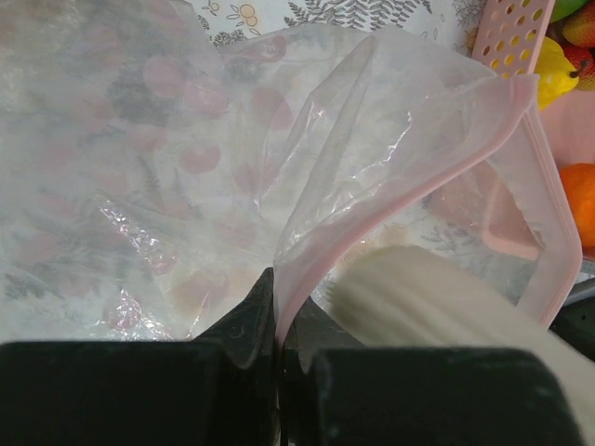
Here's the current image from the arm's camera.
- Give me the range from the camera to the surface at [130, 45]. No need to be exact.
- 11 in
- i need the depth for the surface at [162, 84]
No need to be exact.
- 12 in
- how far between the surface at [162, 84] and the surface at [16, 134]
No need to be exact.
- 4 in
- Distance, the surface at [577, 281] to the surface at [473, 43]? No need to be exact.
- 12 in
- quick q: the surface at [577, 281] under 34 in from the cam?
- Yes
